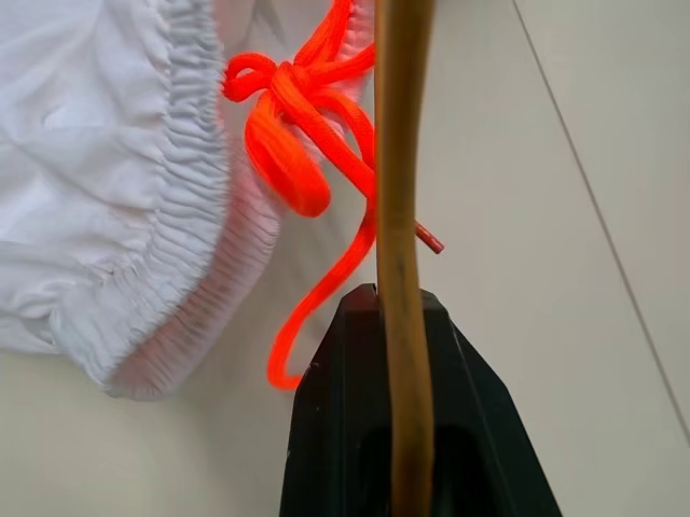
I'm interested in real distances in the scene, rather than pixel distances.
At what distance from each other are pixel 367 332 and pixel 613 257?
0.256 m

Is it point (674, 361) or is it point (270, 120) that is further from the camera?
point (674, 361)

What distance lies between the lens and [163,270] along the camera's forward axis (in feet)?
0.292

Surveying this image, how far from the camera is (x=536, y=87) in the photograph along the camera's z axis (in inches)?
9.92

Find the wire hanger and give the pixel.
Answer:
(401, 162)

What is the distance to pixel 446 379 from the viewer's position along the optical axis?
6.4 cm

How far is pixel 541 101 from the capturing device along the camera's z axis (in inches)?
9.94

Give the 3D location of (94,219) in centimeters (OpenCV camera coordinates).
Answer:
(-5.8, -1.0, 9.9)

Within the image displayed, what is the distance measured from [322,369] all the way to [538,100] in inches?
9.74

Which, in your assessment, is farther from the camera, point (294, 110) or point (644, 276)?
point (644, 276)

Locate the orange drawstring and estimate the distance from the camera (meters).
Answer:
(297, 120), 0.089 meters

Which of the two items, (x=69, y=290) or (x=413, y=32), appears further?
(x=69, y=290)

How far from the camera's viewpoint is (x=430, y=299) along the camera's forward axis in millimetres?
75

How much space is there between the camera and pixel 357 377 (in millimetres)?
63

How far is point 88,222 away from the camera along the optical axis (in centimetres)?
9.9

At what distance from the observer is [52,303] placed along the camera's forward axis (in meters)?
0.100

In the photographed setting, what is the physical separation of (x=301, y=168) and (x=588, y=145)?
0.253 meters

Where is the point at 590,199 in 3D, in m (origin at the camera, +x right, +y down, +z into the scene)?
(0.154, -0.037, 0.261)

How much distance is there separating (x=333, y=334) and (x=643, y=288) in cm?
28.0
